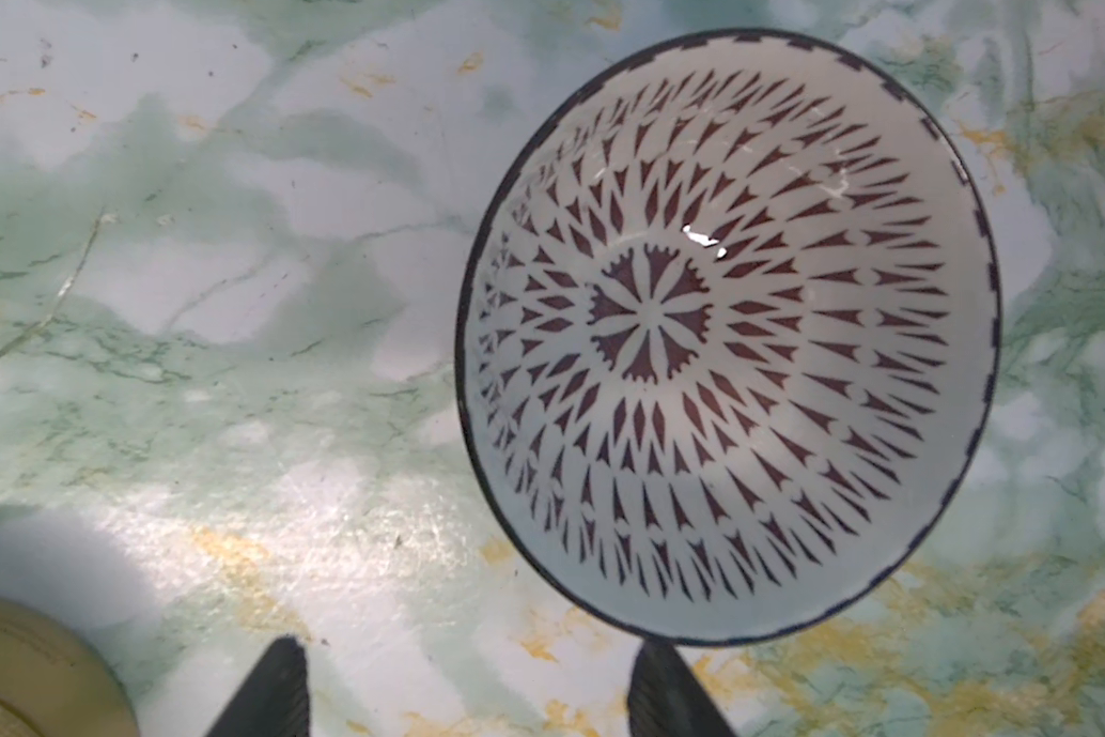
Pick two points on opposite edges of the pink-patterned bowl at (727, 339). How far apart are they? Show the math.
True span ≈ 11.7 cm
Opposite edges: (727, 30), (727, 643)
Span in pixels = 643 - 30 = 613 px
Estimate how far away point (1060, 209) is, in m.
0.22
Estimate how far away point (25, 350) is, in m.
0.18
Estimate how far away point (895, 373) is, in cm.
17.1
